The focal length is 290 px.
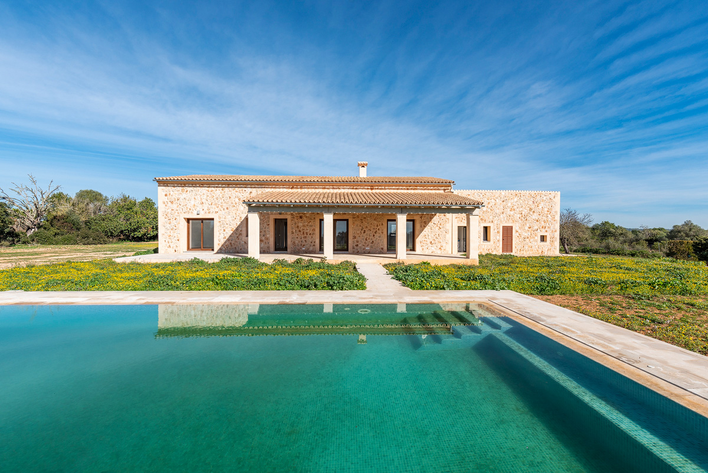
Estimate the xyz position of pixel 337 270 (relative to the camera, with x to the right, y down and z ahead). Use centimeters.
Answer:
(-58, 118, 1002)

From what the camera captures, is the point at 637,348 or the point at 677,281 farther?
the point at 677,281

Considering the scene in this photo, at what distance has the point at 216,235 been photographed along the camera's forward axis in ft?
53.4

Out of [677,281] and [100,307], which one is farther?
[677,281]

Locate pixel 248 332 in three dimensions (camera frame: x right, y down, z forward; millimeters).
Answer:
(-1774, 1611, 4883)

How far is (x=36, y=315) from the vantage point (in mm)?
5602

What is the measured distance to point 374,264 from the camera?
13.1 metres

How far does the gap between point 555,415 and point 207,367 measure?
393 cm

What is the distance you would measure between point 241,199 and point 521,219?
1721 centimetres

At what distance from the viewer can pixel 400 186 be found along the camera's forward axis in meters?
17.4

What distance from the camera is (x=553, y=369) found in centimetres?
359

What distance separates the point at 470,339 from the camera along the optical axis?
460 cm

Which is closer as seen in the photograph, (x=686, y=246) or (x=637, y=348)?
(x=637, y=348)

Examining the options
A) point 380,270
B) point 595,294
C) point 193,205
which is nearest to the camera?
point 595,294

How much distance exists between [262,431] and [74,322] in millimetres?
5132

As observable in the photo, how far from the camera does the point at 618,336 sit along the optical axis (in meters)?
4.43

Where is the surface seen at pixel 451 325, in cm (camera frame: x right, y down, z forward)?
(173, 158, 520)

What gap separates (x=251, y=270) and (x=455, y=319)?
7.30m

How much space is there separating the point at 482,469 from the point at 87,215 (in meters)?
42.1

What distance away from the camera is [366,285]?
823cm

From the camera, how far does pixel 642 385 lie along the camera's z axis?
3049 millimetres

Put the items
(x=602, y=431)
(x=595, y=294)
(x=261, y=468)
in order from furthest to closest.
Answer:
(x=595, y=294) → (x=602, y=431) → (x=261, y=468)

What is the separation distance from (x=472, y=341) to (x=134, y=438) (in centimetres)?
425
